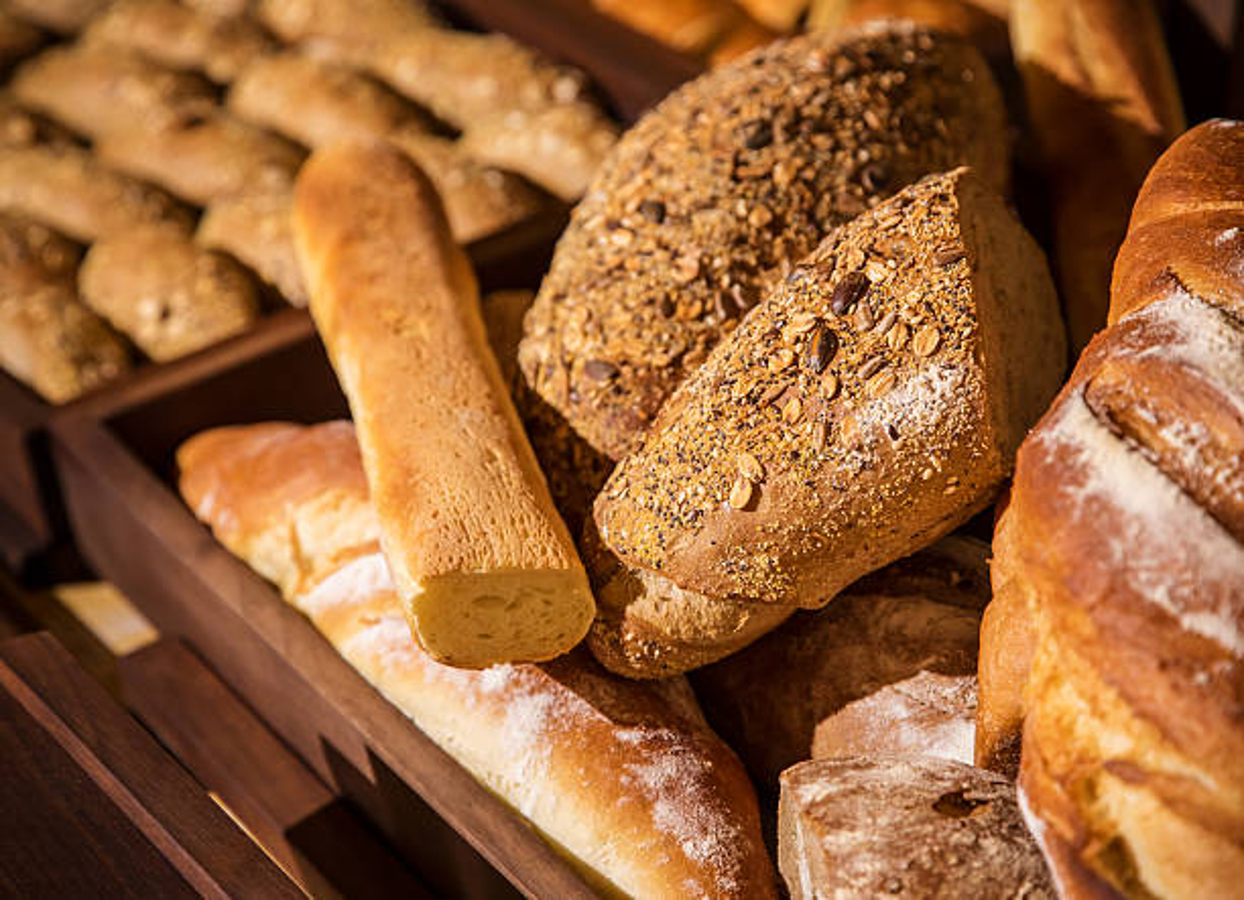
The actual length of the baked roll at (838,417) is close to 0.178 m.
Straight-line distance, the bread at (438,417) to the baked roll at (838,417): 0.139 m.
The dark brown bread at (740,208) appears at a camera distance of 0.665 m.
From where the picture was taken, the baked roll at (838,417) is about 0.577 m away.
